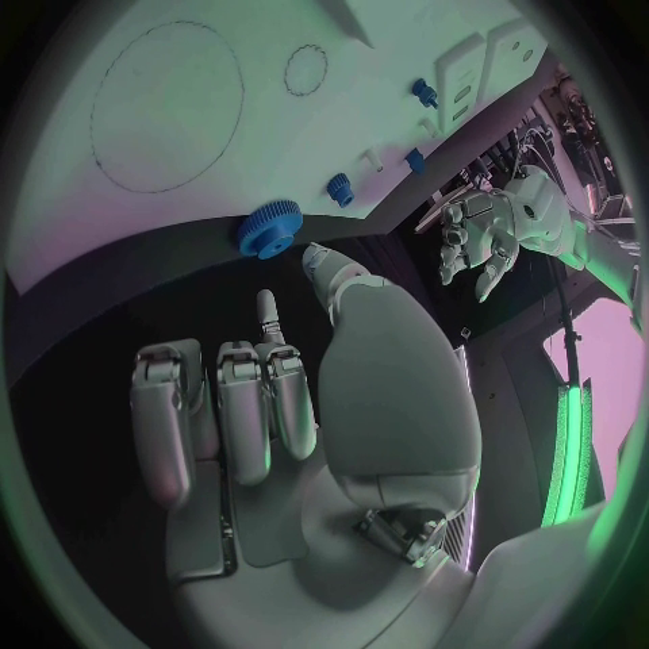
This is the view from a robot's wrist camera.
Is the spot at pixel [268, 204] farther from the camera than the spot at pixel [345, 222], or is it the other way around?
the spot at pixel [345, 222]
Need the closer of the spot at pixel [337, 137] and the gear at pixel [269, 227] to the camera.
the spot at pixel [337, 137]
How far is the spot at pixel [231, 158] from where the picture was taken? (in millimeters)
around 75 mm
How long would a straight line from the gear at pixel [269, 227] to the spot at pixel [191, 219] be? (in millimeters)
around 63 mm
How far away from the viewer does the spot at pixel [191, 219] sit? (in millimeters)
around 89 mm
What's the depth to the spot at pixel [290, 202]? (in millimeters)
around 139 mm
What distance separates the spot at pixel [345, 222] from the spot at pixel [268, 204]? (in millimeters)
around 182 mm
